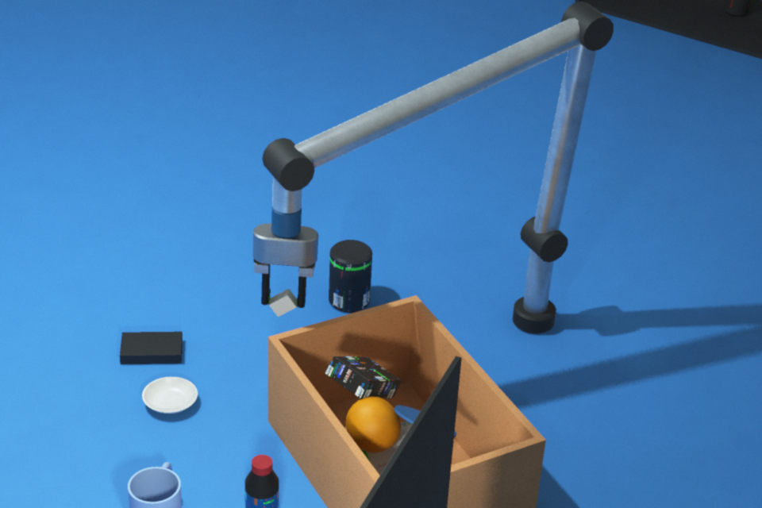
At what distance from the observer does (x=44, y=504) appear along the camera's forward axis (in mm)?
2190

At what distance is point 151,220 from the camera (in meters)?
2.82

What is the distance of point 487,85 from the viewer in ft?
7.38

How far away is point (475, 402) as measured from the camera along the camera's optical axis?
2.25 m

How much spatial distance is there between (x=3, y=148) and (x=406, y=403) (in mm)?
1107

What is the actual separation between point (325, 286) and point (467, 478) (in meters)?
0.69

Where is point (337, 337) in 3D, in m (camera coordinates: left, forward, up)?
(0.068, 2.324, -0.131)

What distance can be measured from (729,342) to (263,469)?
932 mm

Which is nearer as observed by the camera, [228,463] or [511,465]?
[511,465]

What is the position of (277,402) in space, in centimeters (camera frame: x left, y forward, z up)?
(16.1, 230.2, -23.1)

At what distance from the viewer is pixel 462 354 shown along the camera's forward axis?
2255 mm

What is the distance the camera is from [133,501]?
6.900ft

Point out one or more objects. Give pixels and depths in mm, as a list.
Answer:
- mug [155, 488]: 2173 mm
- bottle [262, 484]: 2108 mm

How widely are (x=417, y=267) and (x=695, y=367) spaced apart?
541 millimetres

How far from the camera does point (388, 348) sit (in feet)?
7.85

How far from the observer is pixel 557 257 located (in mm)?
2507

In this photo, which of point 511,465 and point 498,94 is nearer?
point 511,465

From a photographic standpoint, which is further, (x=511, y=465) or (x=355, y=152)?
(x=355, y=152)
